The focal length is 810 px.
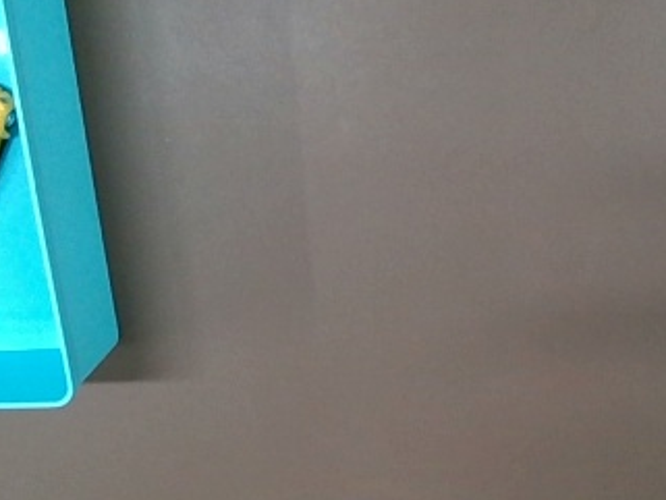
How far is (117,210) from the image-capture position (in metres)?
0.628

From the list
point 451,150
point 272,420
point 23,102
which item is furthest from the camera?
point 272,420

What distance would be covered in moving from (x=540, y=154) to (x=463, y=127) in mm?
58

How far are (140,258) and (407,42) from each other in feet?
0.845

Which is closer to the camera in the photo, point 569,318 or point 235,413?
point 569,318

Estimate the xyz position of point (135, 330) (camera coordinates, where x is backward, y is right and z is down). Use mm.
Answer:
(-645, -153, 64)

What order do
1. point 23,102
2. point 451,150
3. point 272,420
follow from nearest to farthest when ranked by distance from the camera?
point 23,102 < point 451,150 < point 272,420

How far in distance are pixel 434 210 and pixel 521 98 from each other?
10.0 centimetres

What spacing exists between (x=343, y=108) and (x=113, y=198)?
18.7 centimetres

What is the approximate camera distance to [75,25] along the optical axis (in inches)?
23.84

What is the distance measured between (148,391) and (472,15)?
1.241ft

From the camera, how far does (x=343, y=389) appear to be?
24.68 inches

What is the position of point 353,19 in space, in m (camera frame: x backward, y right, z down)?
(-0.572, 0.016, -0.159)

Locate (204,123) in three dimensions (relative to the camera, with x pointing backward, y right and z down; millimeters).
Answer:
(-604, -91, -91)

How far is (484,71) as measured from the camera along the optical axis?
56.4cm

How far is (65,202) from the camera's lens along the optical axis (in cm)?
57.6

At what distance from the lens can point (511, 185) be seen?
1.890 ft

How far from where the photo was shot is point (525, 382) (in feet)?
1.979

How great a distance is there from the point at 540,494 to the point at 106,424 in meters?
0.356

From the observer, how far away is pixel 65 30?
0.597m

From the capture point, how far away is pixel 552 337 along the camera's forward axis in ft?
1.945

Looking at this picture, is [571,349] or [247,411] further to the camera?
[247,411]

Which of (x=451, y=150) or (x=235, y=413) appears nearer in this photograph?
(x=451, y=150)
